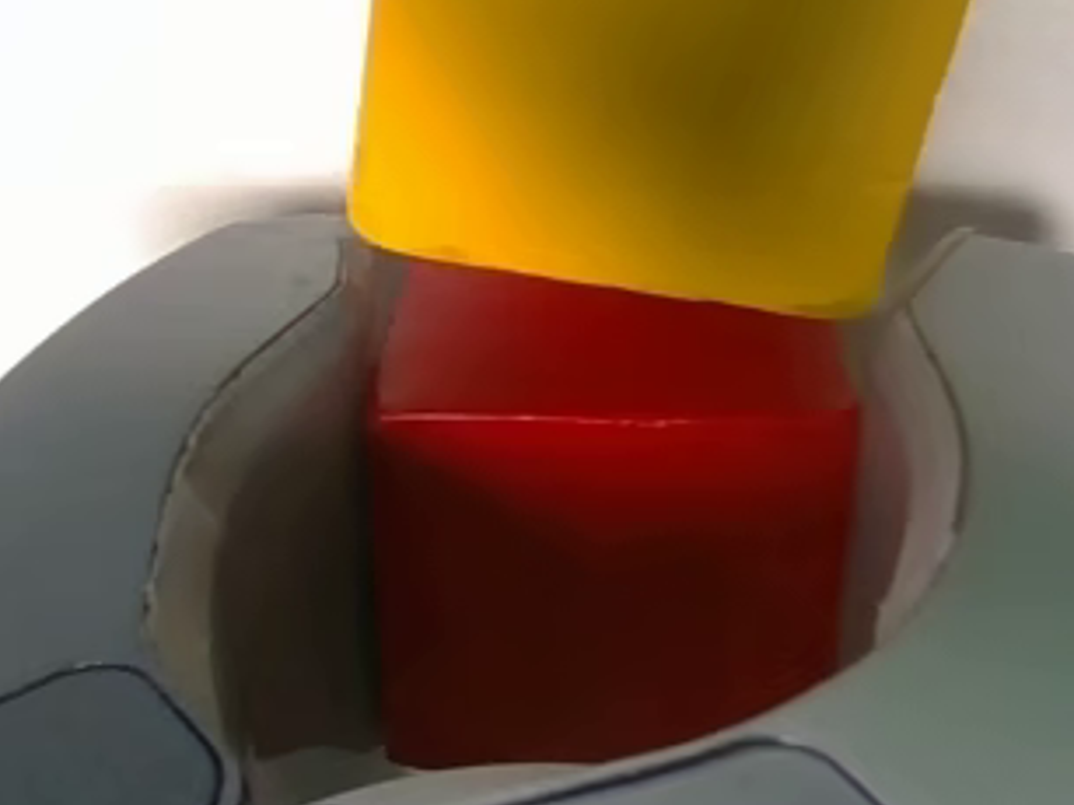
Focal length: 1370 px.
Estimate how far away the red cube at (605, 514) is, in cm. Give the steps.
True size ≈ 3.8 cm
Opposite edges: (372, 514), (855, 514)
Apparent size = 855 − 372 = 483 px
Depth = focal length × true size / apparent size = 1370 × 3.8 / 483 = 10.8 cm
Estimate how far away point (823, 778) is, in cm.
6.0
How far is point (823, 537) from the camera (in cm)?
10.7
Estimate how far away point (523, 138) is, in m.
0.100
